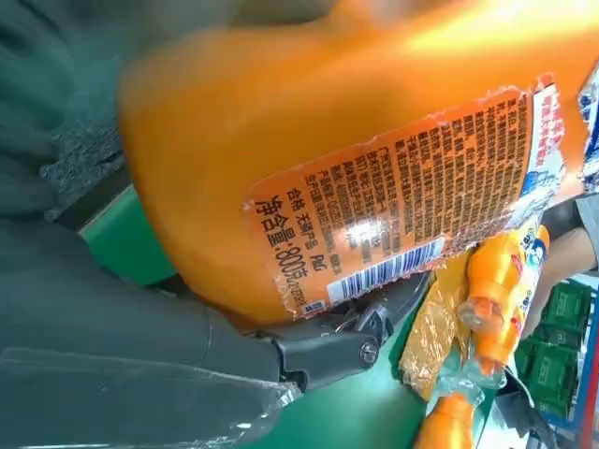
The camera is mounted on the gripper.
Input: How far away from the viewer does the surface at (329, 398) sit (cm)? Just the number.
Output: 36.2
Input: I want to know how far the surface at (392, 356) is from the camera. (in cm) Just the number.
Output: 44.4
Input: Estimate how far the surface at (518, 308) lies from the surface at (136, 246) in the physical scene. (in cm) Just the number.
Output: 56.1
